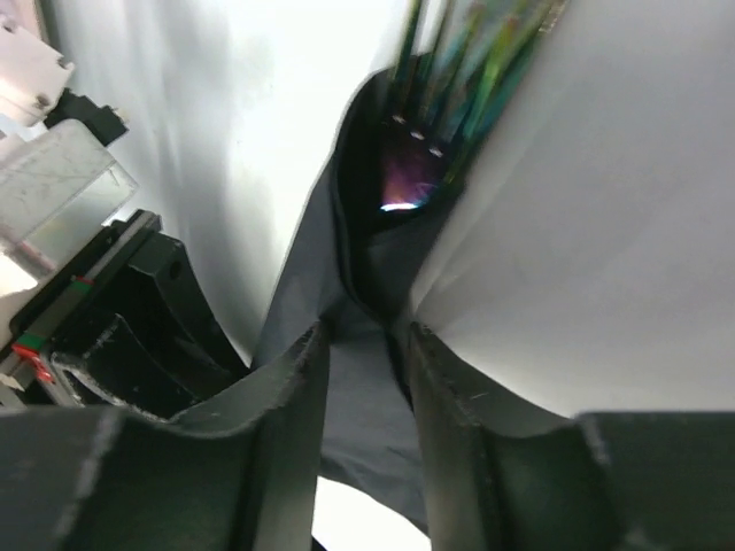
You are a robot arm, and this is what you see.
Can you tell me the distance from the gripper's fingers to the fork in m?
Answer: Measured at the fingertips, my distance to the fork is 0.077 metres.
